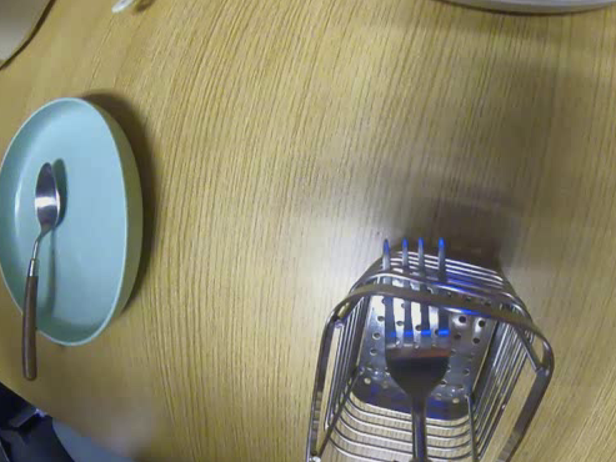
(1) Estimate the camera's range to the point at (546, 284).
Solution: 19 cm
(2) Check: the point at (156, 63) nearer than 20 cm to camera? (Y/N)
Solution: N
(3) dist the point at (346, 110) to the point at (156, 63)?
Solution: 16 cm
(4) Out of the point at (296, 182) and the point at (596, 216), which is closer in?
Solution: the point at (596, 216)
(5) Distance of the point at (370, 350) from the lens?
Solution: 21 cm
